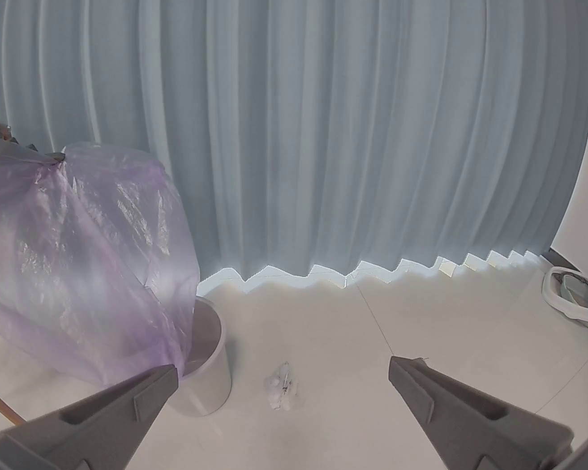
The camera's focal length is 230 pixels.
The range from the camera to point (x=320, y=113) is 62 cm.
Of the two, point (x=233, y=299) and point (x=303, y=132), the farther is point (x=233, y=299).
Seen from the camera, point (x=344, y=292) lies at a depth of 86 cm.
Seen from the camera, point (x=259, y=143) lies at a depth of 69 cm.
